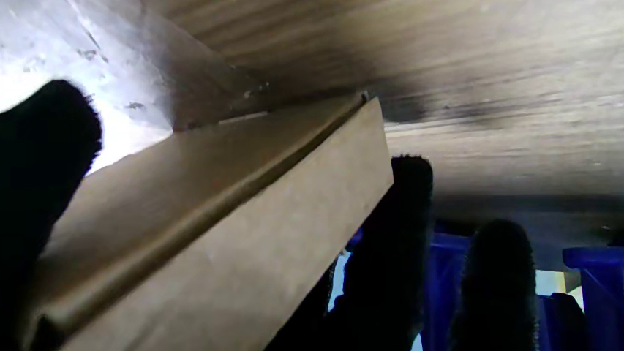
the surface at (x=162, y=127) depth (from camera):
0.181 m
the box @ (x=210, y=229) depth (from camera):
0.069 m
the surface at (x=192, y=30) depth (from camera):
0.107 m
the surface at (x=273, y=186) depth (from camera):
0.083 m
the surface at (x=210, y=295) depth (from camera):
0.070 m
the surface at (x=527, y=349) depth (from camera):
0.114 m
